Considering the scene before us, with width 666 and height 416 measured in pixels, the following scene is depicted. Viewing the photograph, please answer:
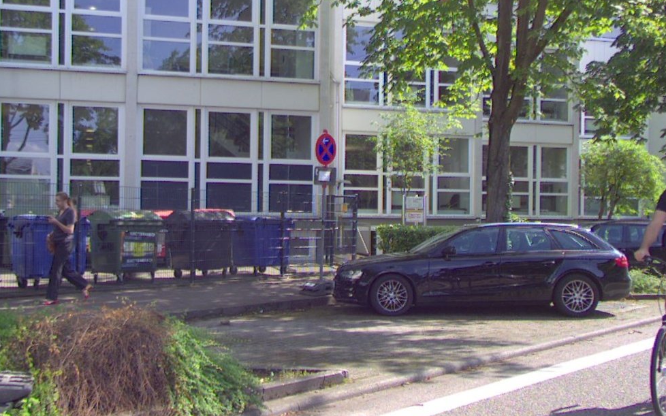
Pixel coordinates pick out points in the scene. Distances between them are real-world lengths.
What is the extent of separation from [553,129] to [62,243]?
75.0 ft

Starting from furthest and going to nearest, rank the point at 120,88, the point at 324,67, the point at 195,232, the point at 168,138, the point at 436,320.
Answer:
the point at 168,138 > the point at 324,67 > the point at 120,88 > the point at 195,232 > the point at 436,320

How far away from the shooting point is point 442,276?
1081 cm

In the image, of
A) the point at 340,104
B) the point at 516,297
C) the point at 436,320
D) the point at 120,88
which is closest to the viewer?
the point at 436,320

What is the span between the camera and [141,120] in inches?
694

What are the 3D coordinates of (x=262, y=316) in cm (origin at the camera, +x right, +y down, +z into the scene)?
(-111, 163, 1049)

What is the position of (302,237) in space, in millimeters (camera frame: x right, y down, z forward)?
(-931, 838, 19581)

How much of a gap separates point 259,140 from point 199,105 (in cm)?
191

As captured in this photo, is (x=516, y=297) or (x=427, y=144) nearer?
(x=516, y=297)

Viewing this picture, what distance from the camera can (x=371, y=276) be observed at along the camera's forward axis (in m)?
10.7

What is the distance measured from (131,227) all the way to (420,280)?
5.58 meters

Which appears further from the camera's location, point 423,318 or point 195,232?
point 195,232

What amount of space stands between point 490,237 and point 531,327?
279cm

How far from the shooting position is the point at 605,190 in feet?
103

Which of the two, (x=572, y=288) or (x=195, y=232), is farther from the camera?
(x=195, y=232)

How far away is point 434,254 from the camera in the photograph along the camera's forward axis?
35.4 feet

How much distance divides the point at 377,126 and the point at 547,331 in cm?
1572

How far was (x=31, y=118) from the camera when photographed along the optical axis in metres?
20.7

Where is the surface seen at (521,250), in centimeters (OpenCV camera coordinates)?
(323, 71, 1243)

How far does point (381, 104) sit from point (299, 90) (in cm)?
587

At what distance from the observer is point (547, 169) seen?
3082 centimetres

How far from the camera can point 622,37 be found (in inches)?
956

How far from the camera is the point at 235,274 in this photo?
15.3 m
